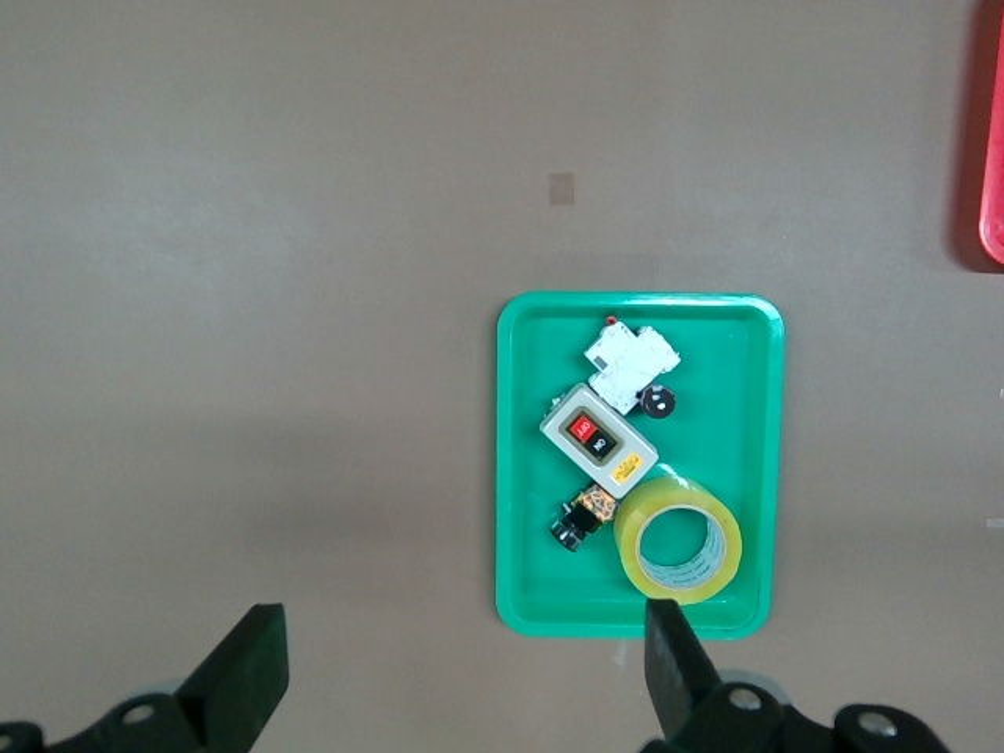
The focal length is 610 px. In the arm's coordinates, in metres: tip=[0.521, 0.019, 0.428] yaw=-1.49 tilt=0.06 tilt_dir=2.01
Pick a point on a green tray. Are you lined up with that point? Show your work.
Green tray: pixel (535, 472)
Going straight down, the gripper lands at: (521, 400)
Gap right in the picture: about 0.012 m
Gap up in the picture: about -0.073 m
Picture right, in the arm's axes = (cos(yaw), sin(yaw)) = (cos(-1.49), sin(-1.49)) = (0.081, -0.997)
Picture up, in the arm's axes = (-sin(yaw), cos(yaw)) = (0.997, 0.081)
Move = gap right * picture right + gap up * picture up = 0.012 * (0.081, -0.997) + (-0.073) * (0.997, 0.081) = (-0.072, -0.018) m
Target = tip + move = (0.521, 0.019) + (-0.072, -0.018) = (0.449, 0.001) m
Distance to move = sqrt((-0.072)^2 + (-0.018)^2) = 0.074 m
Lined up (within 0.02 m)? 0.074 >= 0.02, so no
